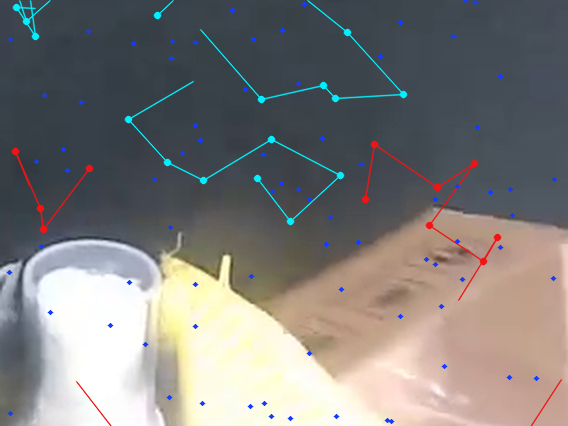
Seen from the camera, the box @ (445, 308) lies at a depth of 26 centimeters.
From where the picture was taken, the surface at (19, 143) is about 21 centimeters away.
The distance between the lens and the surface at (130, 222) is 24 centimeters.
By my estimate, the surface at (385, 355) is 24 centimeters from the camera.
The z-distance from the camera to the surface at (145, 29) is 23 centimeters.
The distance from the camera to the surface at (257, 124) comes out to 26 centimeters.
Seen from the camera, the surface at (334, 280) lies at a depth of 28 centimeters.
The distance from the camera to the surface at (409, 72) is 31 centimeters.
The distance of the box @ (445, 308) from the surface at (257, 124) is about 8 centimeters.
